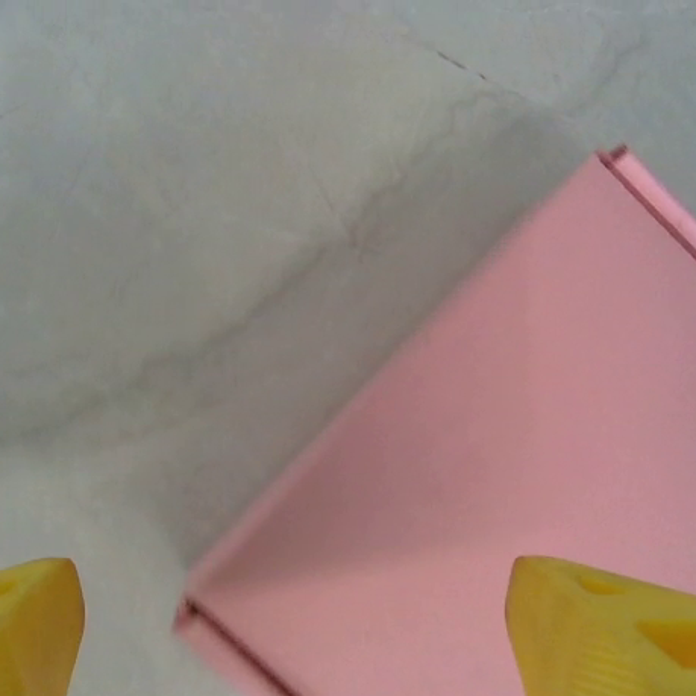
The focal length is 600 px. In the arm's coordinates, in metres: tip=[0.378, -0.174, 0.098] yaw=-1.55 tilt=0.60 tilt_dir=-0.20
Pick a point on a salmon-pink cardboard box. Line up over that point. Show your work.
Salmon-pink cardboard box: pixel (581, 410)
Where the gripper would land: (269, 553)
Gap right in the picture ~ 0.074 m
Gap up in the picture ~ 0.030 m
Picture right, in the arm's axes = (cos(yaw), sin(yaw)) = (cos(-1.55), sin(-1.55)) = (0.021, -1.000)
Picture up, in the arm's axes = (-sin(yaw), cos(yaw)) = (1.000, 0.021)
Move = gap right * picture right + gap up * picture up = 0.074 * (0.021, -1.000) + 0.030 * (1.000, 0.021) = (0.032, -0.073) m
Goal = tip + move = (0.378, -0.174) + (0.032, -0.073) = (0.410, -0.247) m
Distance to move = sqrt(0.032**2 + (-0.073)**2) = 0.080 m
Already lined up (within 0.02 m)? 0.080 >= 0.02, so no
